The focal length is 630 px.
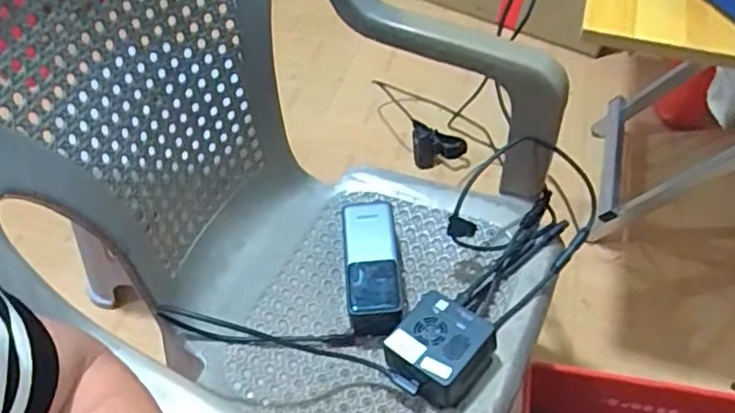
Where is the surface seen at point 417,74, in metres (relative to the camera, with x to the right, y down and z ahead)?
(0.100, -0.266, 1.279)

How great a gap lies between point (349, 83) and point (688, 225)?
68.9 cm

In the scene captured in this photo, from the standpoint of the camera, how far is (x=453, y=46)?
0.603 meters

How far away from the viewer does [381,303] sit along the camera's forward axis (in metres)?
0.602

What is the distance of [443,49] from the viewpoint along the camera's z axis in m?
0.612

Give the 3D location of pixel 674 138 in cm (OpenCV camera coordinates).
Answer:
(57.1, -12.7, 120.4)

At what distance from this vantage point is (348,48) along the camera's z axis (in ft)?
4.524

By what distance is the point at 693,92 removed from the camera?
3.673 feet

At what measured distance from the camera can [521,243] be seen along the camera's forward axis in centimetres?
66.4

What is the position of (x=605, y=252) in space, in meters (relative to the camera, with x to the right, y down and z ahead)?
(0.391, 0.075, 1.061)

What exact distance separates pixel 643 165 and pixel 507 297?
2.410 feet

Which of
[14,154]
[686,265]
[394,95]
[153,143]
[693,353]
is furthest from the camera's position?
[394,95]

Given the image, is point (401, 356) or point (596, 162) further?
point (596, 162)

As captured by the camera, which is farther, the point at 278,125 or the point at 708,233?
the point at 708,233

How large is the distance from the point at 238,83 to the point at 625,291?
2.357ft

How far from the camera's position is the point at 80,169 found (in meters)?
0.468

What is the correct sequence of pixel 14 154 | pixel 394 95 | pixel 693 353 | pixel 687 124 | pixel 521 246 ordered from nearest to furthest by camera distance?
pixel 14 154
pixel 521 246
pixel 693 353
pixel 687 124
pixel 394 95

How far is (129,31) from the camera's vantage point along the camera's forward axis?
1.680 feet

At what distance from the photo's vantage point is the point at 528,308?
0.635 metres

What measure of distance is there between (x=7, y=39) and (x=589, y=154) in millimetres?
1014

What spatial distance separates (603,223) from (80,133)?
81.7 centimetres

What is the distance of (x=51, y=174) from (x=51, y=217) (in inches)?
14.03

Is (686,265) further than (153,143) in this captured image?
Yes
